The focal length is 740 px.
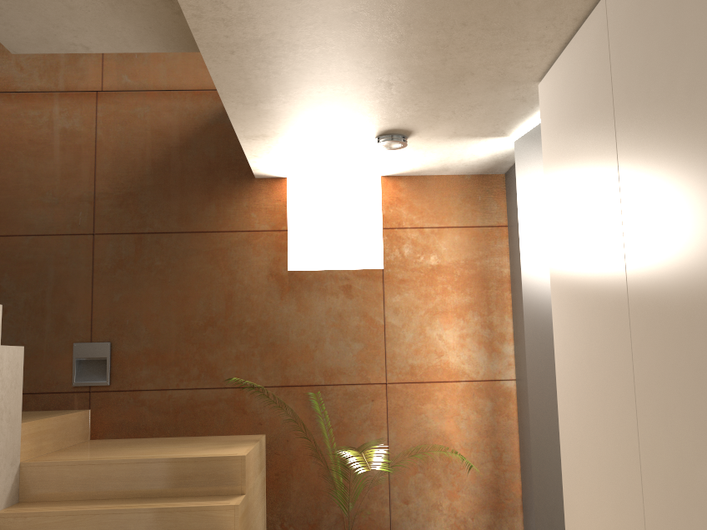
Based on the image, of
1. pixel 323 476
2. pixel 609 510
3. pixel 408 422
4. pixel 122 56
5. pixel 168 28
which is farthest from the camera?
pixel 122 56

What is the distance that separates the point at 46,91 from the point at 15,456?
2506 mm

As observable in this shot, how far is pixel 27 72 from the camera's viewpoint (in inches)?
192

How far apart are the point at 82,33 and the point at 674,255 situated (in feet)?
8.70

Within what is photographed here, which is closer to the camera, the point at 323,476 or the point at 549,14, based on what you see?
the point at 549,14

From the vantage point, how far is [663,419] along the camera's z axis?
2020 mm

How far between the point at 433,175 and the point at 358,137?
97cm

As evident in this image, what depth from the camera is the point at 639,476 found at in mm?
2194

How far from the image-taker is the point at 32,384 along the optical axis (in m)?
4.52

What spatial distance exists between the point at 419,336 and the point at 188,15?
266 centimetres

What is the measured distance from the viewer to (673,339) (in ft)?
6.40

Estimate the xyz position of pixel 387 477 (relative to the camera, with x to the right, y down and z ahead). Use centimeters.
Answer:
(19, 119, 415)

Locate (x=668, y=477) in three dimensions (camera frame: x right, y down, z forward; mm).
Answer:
(855, 579, 1999)

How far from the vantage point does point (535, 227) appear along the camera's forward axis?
3.69m

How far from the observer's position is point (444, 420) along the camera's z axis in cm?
455

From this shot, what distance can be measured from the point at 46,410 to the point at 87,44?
2.28m

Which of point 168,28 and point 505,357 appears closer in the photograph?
point 168,28

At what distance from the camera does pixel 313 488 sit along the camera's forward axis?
176 inches

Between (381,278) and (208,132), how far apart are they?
145 centimetres

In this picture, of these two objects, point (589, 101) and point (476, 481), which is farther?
point (476, 481)

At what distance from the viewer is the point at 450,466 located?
4513 millimetres

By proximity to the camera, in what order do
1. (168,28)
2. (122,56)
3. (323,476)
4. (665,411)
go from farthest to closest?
(122,56), (323,476), (168,28), (665,411)

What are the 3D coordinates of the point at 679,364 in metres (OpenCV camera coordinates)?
(0.85, 0.26, 1.91)
